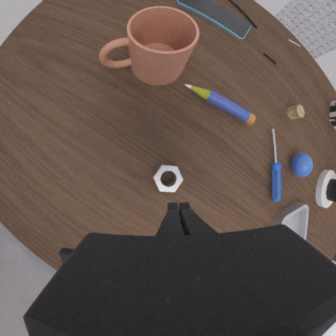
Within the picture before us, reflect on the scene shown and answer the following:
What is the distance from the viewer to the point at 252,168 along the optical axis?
242 millimetres

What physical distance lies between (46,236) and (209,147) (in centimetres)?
28.6

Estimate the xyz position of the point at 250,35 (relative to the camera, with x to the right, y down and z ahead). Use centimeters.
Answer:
(16.3, -26.1, 22.8)

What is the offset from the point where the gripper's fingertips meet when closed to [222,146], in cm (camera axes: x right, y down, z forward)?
(6.9, -6.7, 8.2)

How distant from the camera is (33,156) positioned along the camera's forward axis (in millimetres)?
193

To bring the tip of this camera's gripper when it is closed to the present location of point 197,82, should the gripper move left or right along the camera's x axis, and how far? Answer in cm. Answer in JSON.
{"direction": "right", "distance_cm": 3.4}

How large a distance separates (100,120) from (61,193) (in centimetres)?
11.8

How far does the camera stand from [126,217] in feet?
0.718

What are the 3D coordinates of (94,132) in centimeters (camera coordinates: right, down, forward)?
(-9.8, -4.7, 20.5)

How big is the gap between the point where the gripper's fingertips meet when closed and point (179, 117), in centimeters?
12.7

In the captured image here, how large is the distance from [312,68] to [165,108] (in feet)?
1.331

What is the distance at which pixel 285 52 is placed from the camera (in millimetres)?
243

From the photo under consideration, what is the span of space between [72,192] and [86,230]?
5.9cm

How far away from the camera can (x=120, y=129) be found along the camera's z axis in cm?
21.0

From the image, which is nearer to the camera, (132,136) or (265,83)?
(132,136)

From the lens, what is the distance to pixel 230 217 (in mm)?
242

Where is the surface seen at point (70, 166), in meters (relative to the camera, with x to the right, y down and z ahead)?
(-0.133, -0.002, 0.204)

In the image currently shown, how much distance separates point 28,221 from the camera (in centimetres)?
19.6

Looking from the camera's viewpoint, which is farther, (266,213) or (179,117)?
(266,213)

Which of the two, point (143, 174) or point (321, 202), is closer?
point (143, 174)

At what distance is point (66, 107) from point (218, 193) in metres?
0.251

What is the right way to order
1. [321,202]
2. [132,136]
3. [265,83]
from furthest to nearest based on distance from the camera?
[321,202], [265,83], [132,136]

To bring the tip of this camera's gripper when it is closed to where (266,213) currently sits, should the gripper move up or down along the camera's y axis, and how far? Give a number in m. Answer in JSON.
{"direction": "down", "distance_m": 0.044}

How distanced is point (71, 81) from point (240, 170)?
28.4cm

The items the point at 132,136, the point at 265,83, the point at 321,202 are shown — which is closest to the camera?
the point at 132,136

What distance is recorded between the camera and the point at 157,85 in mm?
213

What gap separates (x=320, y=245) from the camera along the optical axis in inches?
11.73
